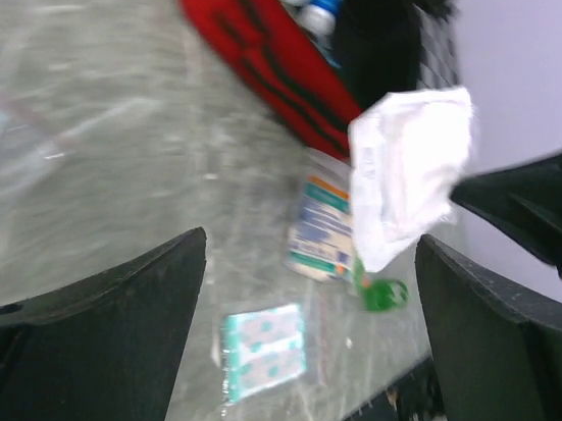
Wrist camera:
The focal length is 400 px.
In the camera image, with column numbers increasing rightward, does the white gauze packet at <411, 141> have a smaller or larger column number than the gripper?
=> larger
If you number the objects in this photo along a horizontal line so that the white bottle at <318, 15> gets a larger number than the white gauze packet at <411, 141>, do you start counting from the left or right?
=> right
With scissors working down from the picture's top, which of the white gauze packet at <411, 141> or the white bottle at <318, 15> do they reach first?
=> the white bottle
